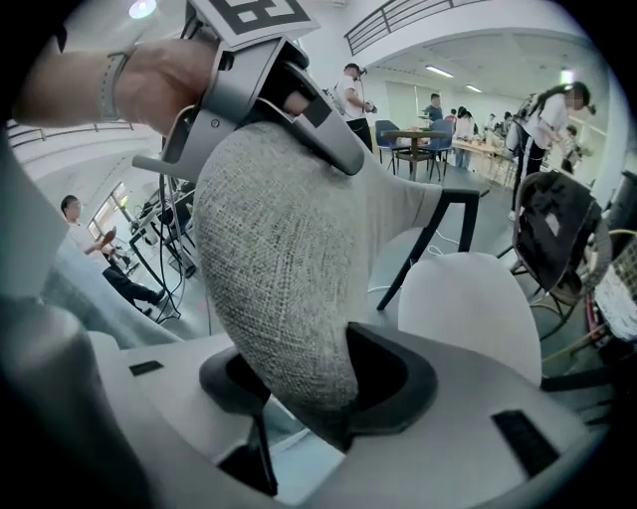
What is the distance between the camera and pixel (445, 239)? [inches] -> 37.1 in
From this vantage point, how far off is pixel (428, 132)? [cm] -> 116.8 cm
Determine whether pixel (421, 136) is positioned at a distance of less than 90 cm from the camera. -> No
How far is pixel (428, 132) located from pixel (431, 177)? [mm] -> 764 mm
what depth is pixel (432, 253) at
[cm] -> 89.3 cm
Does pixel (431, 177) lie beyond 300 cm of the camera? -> No
